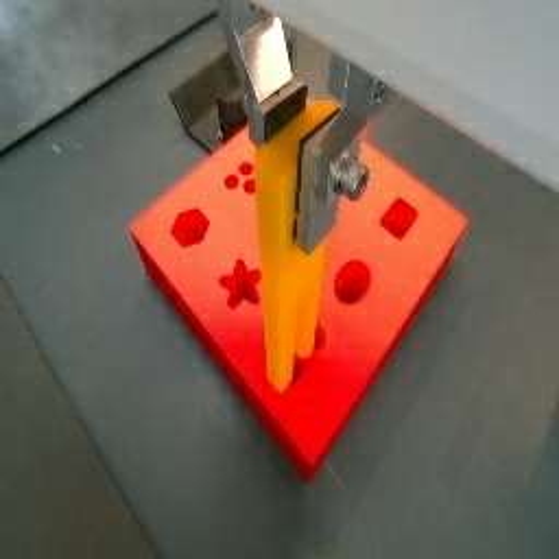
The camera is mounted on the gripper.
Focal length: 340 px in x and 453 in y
The range from the camera to point <167, 446> is 0.282 m.
In the comparison between point <455, 164> and point <466, 481>, the closer to the camera is point <466, 481>.
The front-to-back separation from point <339, 448> back to point <437, 330> is 0.045 m.
